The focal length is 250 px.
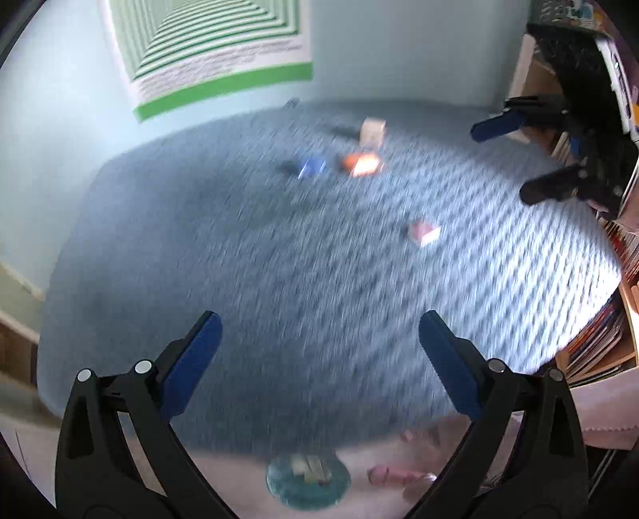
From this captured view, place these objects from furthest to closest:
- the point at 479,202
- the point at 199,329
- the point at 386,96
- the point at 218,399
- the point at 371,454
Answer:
the point at 386,96 → the point at 479,202 → the point at 218,399 → the point at 371,454 → the point at 199,329

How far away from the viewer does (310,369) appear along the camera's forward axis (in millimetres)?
228

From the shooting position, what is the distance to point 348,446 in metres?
0.18

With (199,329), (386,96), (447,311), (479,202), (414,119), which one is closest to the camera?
(199,329)

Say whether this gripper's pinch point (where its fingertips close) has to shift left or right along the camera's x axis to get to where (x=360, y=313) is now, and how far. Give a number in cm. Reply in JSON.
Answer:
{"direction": "right", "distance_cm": 4.4}

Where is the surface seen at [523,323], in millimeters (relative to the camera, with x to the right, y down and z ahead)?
(267, 98, 230)

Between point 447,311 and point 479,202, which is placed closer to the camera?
point 447,311

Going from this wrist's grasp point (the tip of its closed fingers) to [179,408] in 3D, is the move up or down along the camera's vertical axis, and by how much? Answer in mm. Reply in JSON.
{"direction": "down", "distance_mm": 21}

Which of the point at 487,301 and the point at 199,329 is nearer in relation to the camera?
the point at 199,329

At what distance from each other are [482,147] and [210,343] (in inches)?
23.72

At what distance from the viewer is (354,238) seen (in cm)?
31.3

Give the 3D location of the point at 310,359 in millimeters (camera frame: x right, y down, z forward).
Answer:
(-11, 112, 234)

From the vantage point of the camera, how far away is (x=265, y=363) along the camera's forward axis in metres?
0.23

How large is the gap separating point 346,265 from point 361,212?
8.7 centimetres

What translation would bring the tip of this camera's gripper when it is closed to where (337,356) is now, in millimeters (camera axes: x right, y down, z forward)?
(17, 74, 104)

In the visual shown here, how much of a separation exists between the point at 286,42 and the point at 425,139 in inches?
15.05

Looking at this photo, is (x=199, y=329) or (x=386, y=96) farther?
(x=386, y=96)

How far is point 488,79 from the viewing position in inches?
19.46

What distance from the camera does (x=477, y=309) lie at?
24.9cm

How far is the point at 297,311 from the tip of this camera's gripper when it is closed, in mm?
139

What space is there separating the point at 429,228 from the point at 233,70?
539mm

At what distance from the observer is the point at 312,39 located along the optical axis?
405 millimetres

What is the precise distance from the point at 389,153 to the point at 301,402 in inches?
16.21

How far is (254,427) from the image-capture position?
7.61 inches

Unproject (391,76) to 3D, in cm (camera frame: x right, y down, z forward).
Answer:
(18.4, -45.4, 50.5)

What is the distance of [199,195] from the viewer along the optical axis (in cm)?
37.3

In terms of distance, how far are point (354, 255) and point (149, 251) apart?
0.31m
